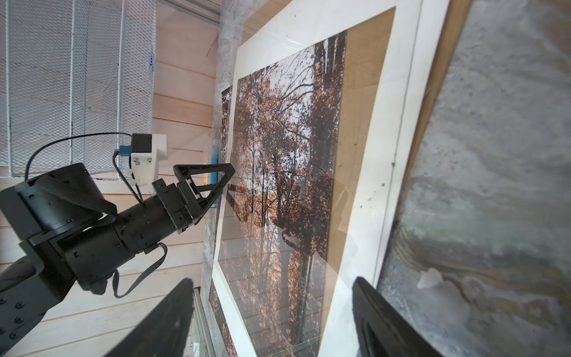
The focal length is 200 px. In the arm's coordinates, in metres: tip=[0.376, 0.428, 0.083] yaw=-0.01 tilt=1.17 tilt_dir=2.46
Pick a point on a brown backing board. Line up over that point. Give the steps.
Brown backing board: pixel (361, 123)
Spot straight below the gripper: (355, 268)
Error right in the picture ≈ 0.012 m
Error up in the picture ≈ 0.083 m
Picture right, in the arm's axes = (cos(yaw), sin(yaw)) = (cos(-0.01), sin(-0.01)) = (1.000, -0.010)
Picture up, in the arm's axes = (-sin(yaw), cos(yaw)) = (0.010, 1.000)
Move = error right × picture right + error up × picture up = 0.012 × (1.000, -0.010) + 0.083 × (0.010, 1.000) = (0.013, 0.083) m
New position = tip + move = (0.376, 0.428) + (0.013, 0.083) = (0.389, 0.511) m
Distance to move = √(0.013² + 0.083²) = 0.084 m
Lined up to begin with (within 0.02 m)? 0.084 ≥ 0.02, so no
